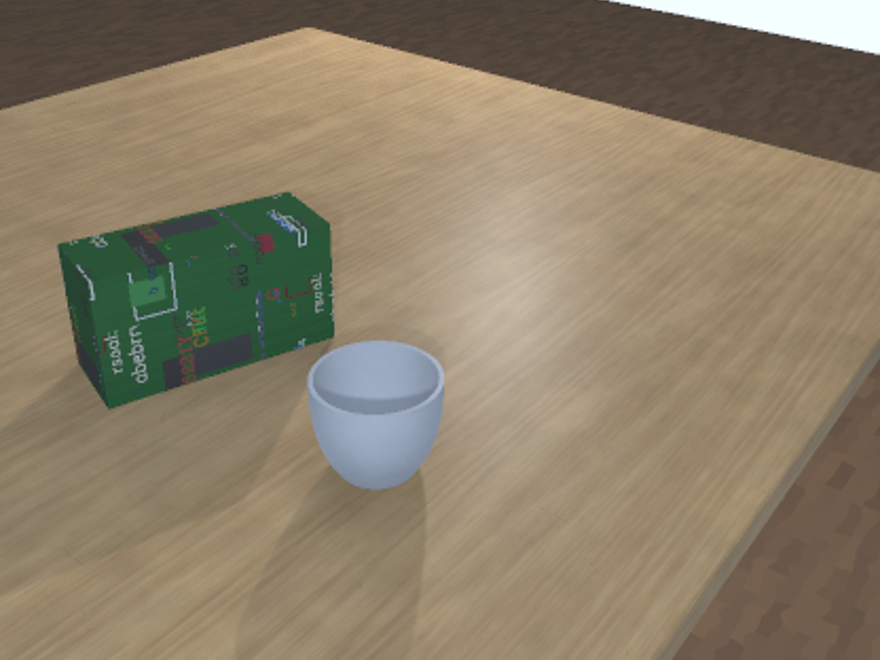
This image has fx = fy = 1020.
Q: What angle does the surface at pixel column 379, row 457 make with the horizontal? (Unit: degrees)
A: approximately 80°
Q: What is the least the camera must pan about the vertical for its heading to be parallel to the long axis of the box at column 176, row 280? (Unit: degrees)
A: approximately 56°
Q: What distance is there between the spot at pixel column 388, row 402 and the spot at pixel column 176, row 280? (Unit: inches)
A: approximately 7.0 in
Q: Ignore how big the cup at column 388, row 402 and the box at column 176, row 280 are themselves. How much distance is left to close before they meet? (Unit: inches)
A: approximately 4.6 in
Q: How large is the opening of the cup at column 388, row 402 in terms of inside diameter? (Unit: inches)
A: approximately 3.3 in
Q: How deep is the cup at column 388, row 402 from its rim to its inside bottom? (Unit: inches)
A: approximately 2.6 in
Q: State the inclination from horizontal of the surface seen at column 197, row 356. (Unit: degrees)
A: approximately 90°
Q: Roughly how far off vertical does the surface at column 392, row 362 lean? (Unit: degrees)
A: approximately 2°
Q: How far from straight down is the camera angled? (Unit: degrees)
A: approximately 58°
